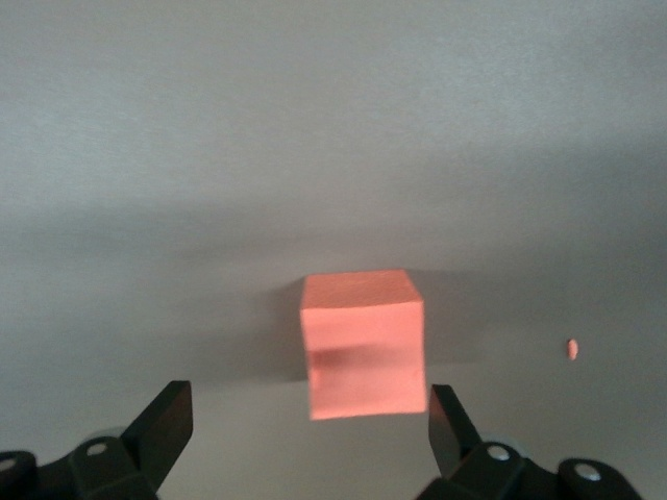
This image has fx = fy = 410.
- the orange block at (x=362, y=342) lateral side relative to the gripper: right
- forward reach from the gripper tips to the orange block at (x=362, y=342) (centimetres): 2.7
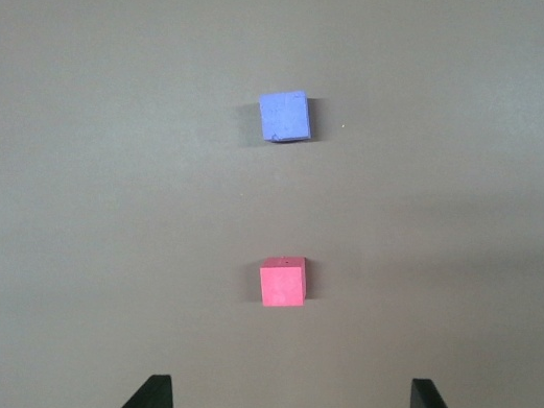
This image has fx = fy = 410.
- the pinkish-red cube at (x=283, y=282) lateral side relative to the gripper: left
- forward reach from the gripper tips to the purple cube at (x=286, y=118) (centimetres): 38.8
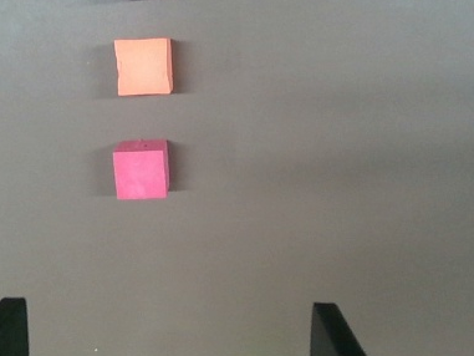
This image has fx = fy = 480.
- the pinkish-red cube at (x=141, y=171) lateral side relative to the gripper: left
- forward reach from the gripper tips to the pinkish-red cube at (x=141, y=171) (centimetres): 40.8
